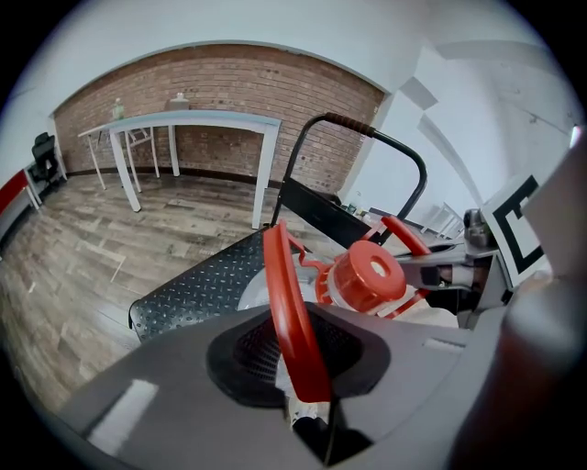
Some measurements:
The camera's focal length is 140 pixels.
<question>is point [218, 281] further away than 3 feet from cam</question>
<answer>No</answer>
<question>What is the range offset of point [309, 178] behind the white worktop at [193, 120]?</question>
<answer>3 feet</answer>
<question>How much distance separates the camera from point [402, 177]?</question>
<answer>5 feet</answer>
